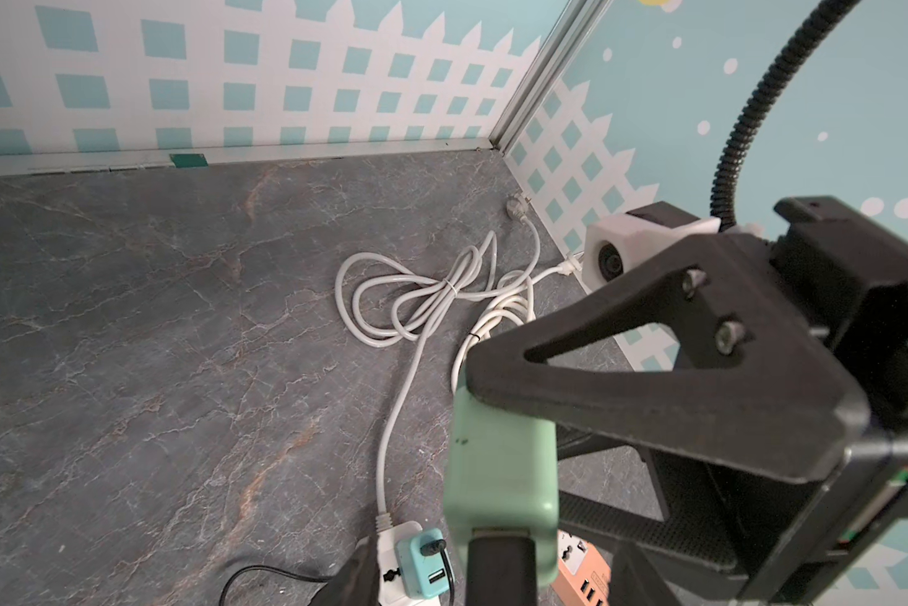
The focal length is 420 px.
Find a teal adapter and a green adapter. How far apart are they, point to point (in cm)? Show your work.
Teal adapter: pixel (419, 550), depth: about 30.6 cm
Green adapter: pixel (502, 452), depth: about 9.8 cm
Difference across the image: about 13.3 cm
Depth difference = 30.6 - 9.8 = 20.8 cm
Distance = sqrt(difference across the image^2 + depth difference^2) = sqrt(13.3^2 + 20.8^2) = 24.7 cm
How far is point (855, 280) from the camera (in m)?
0.089
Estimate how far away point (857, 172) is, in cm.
44.5
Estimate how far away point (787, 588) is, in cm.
11.7
